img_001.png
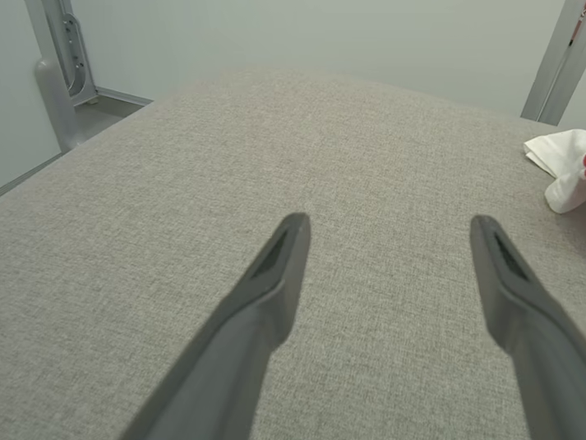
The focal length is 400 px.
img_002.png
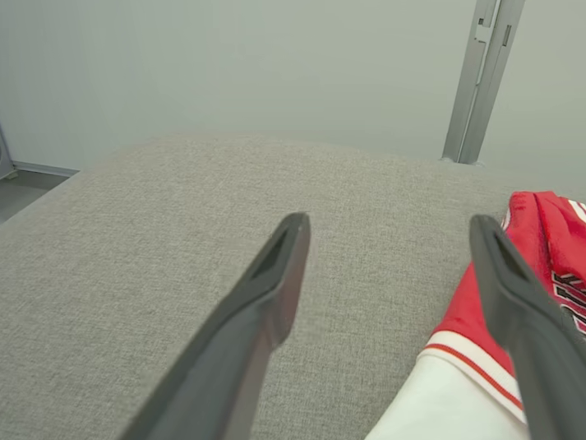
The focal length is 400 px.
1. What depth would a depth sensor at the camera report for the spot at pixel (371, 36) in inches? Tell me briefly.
27.0 inches or so.
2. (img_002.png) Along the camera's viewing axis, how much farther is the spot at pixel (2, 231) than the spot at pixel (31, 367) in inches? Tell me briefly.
About 4.8 inches.
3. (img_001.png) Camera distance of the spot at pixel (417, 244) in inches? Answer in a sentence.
I'd say 9.4 inches.
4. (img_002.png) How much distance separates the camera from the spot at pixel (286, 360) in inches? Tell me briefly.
Maybe 9.2 inches.
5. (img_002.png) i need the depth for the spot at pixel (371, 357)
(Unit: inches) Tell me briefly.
Maybe 9.1 inches.
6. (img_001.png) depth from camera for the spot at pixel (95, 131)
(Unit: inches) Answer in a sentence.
I'd estimate 39.8 inches.
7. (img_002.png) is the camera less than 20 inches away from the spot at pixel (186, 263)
Yes
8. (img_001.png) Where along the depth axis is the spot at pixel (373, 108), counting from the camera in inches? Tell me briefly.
Roughly 15.1 inches.
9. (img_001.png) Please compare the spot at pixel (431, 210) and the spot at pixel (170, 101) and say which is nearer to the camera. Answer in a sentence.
It looks like the spot at pixel (431, 210) is nearer.
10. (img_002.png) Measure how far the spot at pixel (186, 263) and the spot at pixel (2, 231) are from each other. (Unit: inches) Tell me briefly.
Roughly 6.6 inches.
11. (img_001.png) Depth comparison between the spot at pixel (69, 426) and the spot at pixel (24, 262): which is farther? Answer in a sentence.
It's the spot at pixel (24, 262).
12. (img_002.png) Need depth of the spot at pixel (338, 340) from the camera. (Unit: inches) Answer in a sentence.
I'd estimate 9.5 inches.
